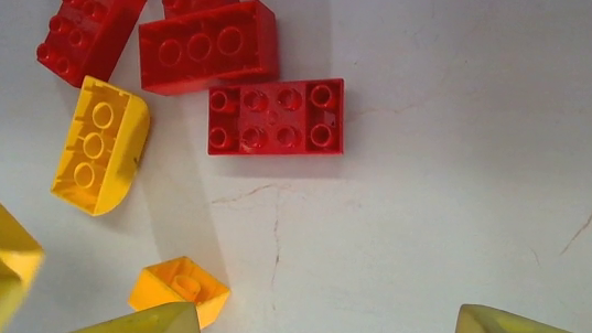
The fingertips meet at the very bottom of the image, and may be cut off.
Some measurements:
Input: In the wrist view, how should the gripper be shifted to sit in line with the red two-by-four brick at <276, 117>, in cm? A rough figure will do. Positive means right and down.
Output: [-2, -1]
Input: pointing line of jaws within 5 centimeters of the small orange brick at <175, 280>
Reply YES or NO.
Output: NO
Input: Tell me the distance from the camera to the red two-by-four brick at <276, 117>. Report lengths in cm. A rough figure will do.
Output: 19
Input: How far must the jaws travel forward to reach the level of the small orange brick at <175, 280>, in cm? A rough figure will do.
Output: 8
